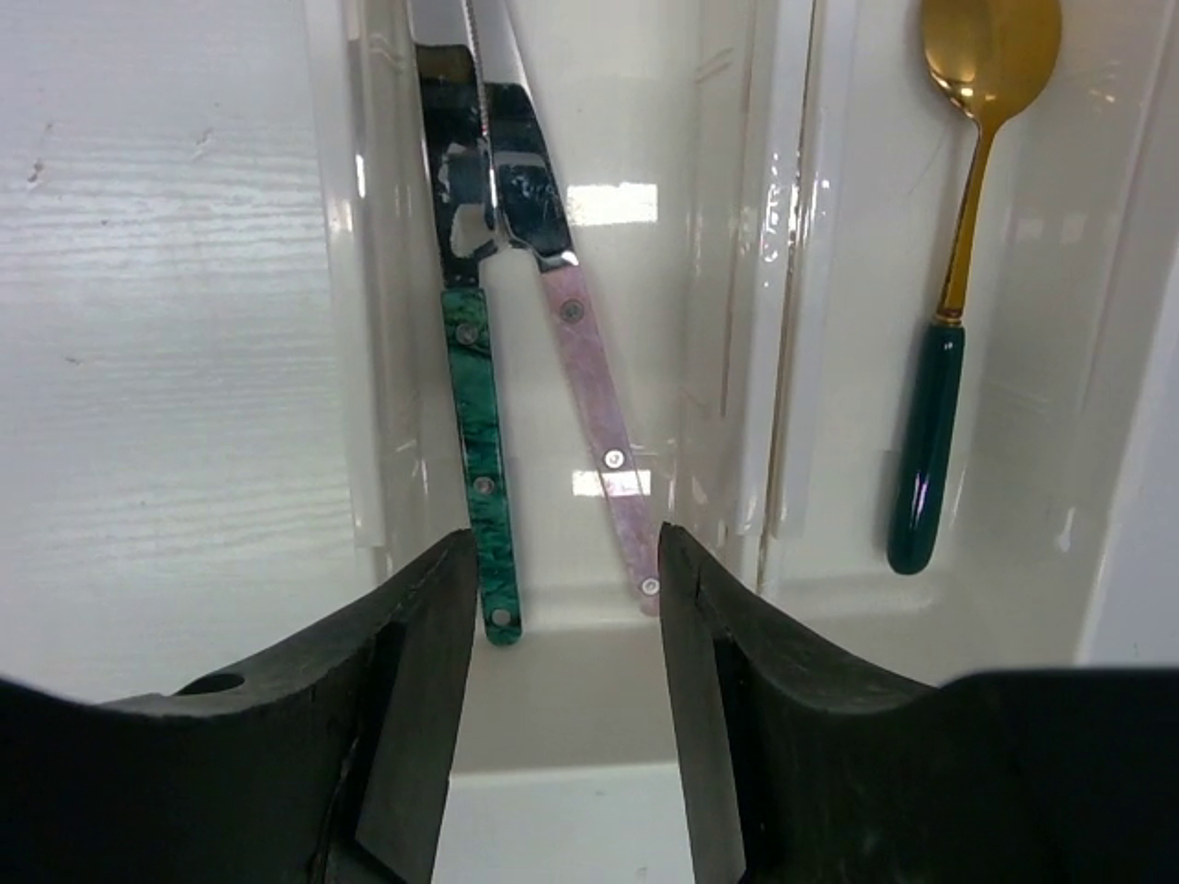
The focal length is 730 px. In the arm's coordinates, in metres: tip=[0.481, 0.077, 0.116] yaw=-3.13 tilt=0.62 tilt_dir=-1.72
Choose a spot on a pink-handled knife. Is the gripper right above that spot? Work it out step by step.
Pink-handled knife: pixel (599, 433)
Going straight down, the gripper lands at: (547, 445)
Gap right in the picture ≈ 0.015 m
Gap up in the picture ≈ 0.004 m
Picture right, in the arm's axes = (cos(yaw), sin(yaw)) = (cos(-3.13), sin(-3.13)) = (-1.000, -0.012)
Picture up, in the arm's axes = (-sin(yaw), cos(yaw)) = (0.012, -1.000)
Move = gap right × picture right + gap up × picture up = 0.015 × (-1.000, -0.012) + 0.004 × (0.012, -1.000) = (-0.015, -0.004) m
Target = tip + move = (0.481, 0.077) + (-0.015, -0.004) = (0.466, 0.073) m
Distance to move = √((-0.015)² + (-0.004)²) = 0.016 m
Lined up (within 0.02 m)? 0.016 < 0.02, so yes
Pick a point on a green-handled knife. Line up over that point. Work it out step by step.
Green-handled knife: pixel (476, 444)
Going straight down, the gripper lands at: (547, 445)
Gap right in the picture ≈ -0.022 m
Gap up in the picture ≈ 0.003 m
Picture right, in the arm's axes = (cos(yaw), sin(yaw)) = (cos(-3.13), sin(-3.13)) = (-1.000, -0.012)
Picture up, in the arm's axes = (-sin(yaw), cos(yaw)) = (0.012, -1.000)
Move = gap right × picture right + gap up × picture up = -0.022 × (-1.000, -0.012) + 0.003 × (0.012, -1.000) = (0.022, -0.003) m
Target = tip + move = (0.481, 0.077) + (0.022, -0.003) = (0.503, 0.074) m
Distance to move = √(0.022² + (-0.003)²) = 0.022 m
Lined up already (within 0.02 m)? 0.022 ≥ 0.02, so no
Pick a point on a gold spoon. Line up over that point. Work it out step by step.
Gold spoon: pixel (958, 242)
Going straight down, the gripper lands at: (547, 445)
Gap right in the picture ≈ 0.120 m
Gap up in the picture ≈ 0.060 m
Picture right, in the arm's axes = (cos(yaw), sin(yaw)) = (cos(-3.13), sin(-3.13)) = (-1.000, -0.012)
Picture up, in the arm's axes = (-sin(yaw), cos(yaw)) = (0.012, -1.000)
Move = gap right × picture right + gap up × picture up = 0.120 × (-1.000, -0.012) + 0.060 × (0.012, -1.000) = (-0.119, -0.061) m
Target = tip + move = (0.481, 0.077) + (-0.119, -0.061) = (0.362, 0.016) m
Distance to move = √((-0.119)² + (-0.061)²) = 0.134 m
Lined up already (within 0.02 m)? 0.134 ≥ 0.02, so no
